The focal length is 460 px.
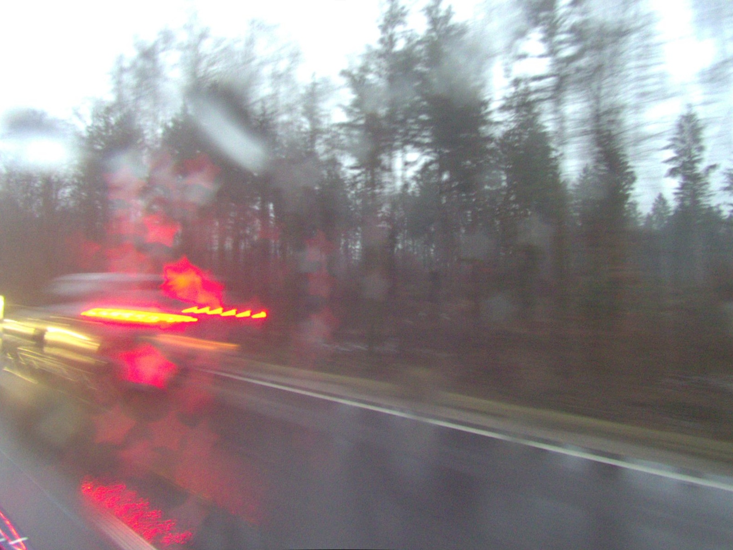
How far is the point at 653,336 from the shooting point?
16.6 meters

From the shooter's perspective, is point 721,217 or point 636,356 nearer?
point 636,356

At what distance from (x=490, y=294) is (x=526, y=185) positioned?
17.9ft

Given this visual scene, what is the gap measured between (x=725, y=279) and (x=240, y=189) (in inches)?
857

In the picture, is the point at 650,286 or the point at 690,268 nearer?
the point at 650,286

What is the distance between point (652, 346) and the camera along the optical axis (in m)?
17.3

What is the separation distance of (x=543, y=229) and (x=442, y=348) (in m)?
4.17

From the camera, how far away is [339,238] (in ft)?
114

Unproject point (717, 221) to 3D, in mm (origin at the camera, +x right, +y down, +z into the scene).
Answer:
(11625, -1730, 15827)

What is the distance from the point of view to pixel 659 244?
47.0 ft

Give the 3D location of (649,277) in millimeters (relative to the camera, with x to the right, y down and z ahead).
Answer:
(8510, 84, 14240)

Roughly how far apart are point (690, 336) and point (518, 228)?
957cm

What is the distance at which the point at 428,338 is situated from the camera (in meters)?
11.3

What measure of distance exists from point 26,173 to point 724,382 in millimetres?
46069

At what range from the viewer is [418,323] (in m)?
12.0

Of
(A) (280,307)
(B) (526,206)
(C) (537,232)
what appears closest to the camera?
(A) (280,307)

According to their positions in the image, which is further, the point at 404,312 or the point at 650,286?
the point at 650,286

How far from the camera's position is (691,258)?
17873mm

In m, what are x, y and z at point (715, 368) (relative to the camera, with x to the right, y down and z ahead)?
(13.70, 3.57, 18.77)

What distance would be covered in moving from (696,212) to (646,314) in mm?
6548

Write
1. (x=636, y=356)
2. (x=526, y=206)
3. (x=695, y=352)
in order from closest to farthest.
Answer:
(x=636, y=356) → (x=526, y=206) → (x=695, y=352)

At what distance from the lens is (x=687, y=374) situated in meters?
15.8

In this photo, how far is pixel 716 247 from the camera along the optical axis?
51.7 ft
